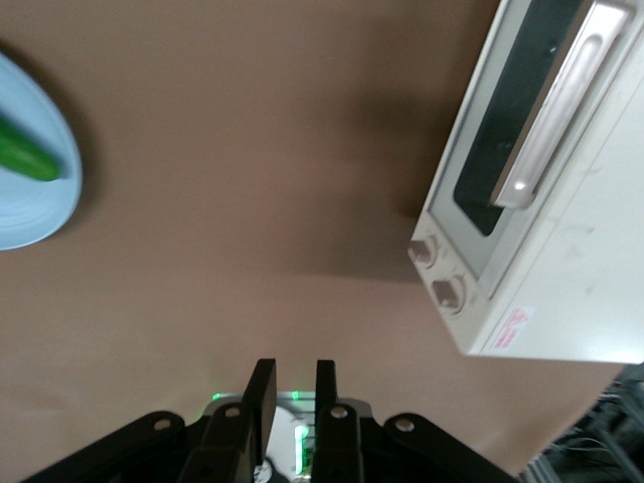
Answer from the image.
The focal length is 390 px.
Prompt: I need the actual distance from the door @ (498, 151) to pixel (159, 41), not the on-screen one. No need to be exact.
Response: around 327mm

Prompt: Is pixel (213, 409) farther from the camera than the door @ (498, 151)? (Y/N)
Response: N

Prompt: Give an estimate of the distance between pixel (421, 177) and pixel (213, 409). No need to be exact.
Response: around 410mm

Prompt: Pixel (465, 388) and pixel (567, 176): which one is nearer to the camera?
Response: pixel (567, 176)

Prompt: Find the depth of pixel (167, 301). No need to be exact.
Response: around 519mm

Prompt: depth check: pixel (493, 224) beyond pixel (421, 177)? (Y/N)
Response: N

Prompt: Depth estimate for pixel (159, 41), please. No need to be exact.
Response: around 355mm

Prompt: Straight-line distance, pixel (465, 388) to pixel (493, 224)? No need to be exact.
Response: around 516mm

